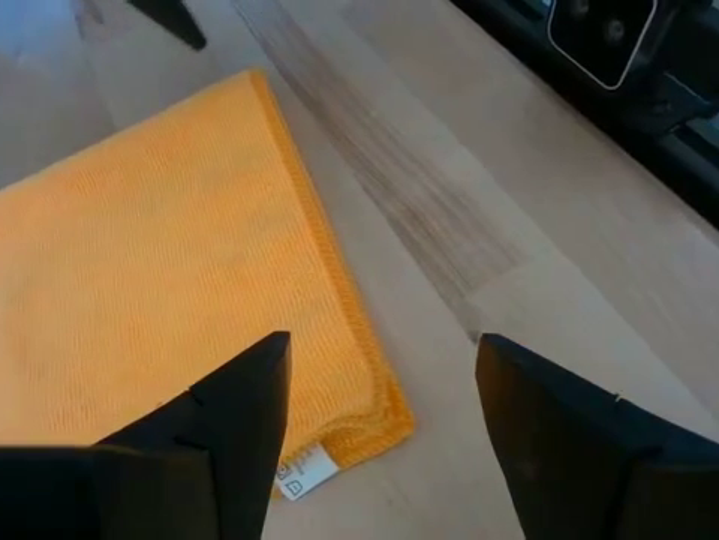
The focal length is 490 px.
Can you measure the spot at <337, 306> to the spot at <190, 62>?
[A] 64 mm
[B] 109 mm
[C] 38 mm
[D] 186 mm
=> D
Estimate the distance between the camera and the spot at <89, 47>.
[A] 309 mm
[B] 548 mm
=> A
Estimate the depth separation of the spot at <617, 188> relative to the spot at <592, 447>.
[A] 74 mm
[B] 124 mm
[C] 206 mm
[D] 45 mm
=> B
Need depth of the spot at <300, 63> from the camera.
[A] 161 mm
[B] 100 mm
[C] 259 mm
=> C
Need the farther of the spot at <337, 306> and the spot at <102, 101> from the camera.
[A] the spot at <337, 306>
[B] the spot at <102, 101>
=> B
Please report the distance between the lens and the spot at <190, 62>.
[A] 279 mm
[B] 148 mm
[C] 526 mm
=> A
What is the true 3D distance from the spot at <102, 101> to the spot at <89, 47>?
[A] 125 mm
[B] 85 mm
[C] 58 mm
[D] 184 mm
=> C
